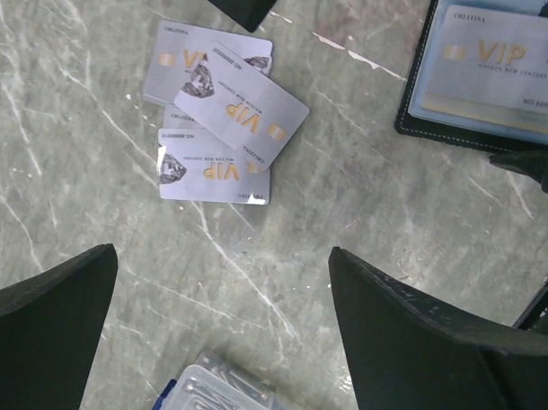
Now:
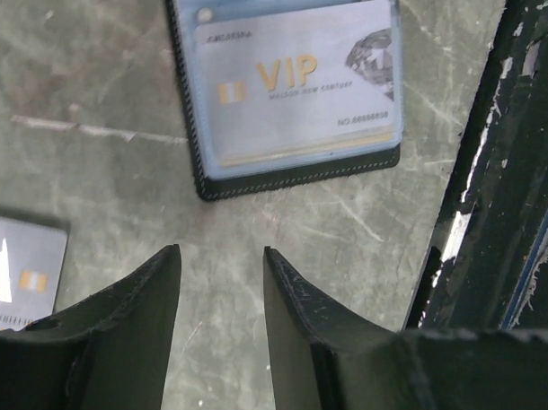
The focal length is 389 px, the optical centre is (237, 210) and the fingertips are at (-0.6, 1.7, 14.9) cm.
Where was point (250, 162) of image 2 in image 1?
[445, 112]
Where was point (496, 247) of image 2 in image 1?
out of view
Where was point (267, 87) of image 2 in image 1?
[480, 57]
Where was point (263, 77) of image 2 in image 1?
[480, 50]
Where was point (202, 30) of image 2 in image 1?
[453, 7]
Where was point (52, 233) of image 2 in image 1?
[302, 107]
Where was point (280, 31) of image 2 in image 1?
[506, 24]
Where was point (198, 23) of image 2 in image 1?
[452, 3]
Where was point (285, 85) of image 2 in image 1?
[494, 61]
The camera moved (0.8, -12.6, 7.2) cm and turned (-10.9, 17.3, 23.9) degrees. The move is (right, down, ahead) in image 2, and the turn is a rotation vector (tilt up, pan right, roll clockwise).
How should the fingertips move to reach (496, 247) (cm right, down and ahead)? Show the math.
Same point in image 1: out of view, so can't triangulate
Depth ≈ 23.0 cm
Right of the camera ≈ 15.5 cm
Down from the camera ≈ 2.2 cm
From the fingertips = (right, down, depth) - fingertips = (15.5, 2.2, 23.0) - (-0.6, 1.7, 14.9) = (16.1, 0.5, 8.1) cm
Is that point where the fingertips would close? no
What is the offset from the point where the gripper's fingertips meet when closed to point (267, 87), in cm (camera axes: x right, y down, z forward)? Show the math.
Same point in image 1: (480, 57)
Lens distortion: small
Without the rotation = (480, 57) rotated by (10.9, -17.3, -23.9) degrees = (266, -78)
Parallax in y = -78 - 87 = -165 px
Pixels from centre = -78 - 210 = -288 px
Depth = (focal length * move down - pixels from centre * move ahead) / parallax = (389 * (-12.6) - (-288) * 7.2) / (-165) = (-4901.4 - (-2073.6)) / (-165) = -2827.8 / (-165) = 17.1 cm
Right of the camera = (x - centre x) * depth / focal length = (267 - 237) * 17.1 / 389 = 1.3 cm
Down from the camera = (y - centre y) * depth / focal length = (87 - 210) * 17.1 / 389 = -5.4 cm
From the fingertips = (right, down, depth) - fingertips = (1.3, -5.4, 17.1) - (-0.6, 1.7, 14.9) = (1.9, -7.1, 2.2) cm
Is that point where the fingertips would close? no
